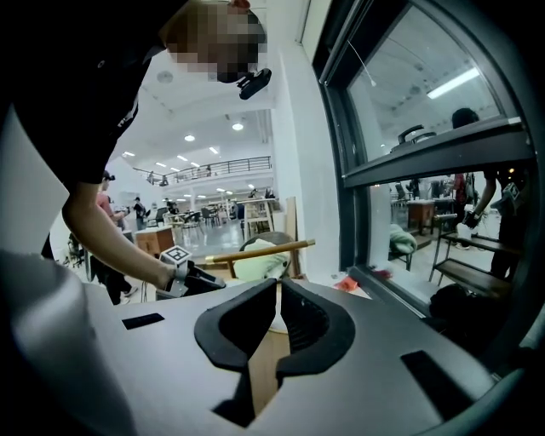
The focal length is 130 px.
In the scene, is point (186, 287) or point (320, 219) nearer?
point (186, 287)

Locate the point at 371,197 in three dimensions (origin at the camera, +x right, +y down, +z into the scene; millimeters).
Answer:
(679, -142, 800)

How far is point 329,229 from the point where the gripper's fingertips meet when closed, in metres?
0.811

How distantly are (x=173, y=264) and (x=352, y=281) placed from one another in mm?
929

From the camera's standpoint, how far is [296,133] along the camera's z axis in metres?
0.768

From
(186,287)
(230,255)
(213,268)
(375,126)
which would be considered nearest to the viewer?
(186,287)

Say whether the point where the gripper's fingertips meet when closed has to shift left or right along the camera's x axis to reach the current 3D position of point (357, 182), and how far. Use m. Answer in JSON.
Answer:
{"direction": "right", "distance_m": 0.463}

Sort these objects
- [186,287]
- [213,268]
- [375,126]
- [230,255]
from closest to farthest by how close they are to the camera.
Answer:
[186,287], [230,255], [375,126], [213,268]

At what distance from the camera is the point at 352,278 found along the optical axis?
743 mm

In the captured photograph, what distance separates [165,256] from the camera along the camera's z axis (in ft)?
0.868

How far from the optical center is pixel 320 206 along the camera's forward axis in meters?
0.816

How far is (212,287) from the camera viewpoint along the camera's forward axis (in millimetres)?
306

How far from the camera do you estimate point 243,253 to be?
0.445 m

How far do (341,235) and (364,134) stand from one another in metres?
0.741

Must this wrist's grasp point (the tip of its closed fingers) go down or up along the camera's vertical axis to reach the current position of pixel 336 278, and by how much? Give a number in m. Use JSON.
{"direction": "down", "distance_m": 0.382}

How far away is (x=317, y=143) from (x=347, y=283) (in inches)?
37.19

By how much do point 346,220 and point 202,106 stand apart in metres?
2.899

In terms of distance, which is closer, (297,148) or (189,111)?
(297,148)

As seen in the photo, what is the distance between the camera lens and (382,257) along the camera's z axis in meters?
0.876

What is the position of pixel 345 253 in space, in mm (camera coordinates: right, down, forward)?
(487, 261, 842)

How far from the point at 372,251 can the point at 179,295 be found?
1143 mm

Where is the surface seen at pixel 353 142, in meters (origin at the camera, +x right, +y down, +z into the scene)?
(0.514, -0.498, 0.720)

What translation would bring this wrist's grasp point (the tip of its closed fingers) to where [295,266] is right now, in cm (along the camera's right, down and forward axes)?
(7.5, 13.5, 35.5)

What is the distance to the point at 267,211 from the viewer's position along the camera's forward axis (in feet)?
6.771

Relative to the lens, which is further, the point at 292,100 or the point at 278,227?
the point at 278,227

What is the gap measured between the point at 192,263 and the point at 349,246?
0.919 m

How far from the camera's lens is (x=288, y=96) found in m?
0.764
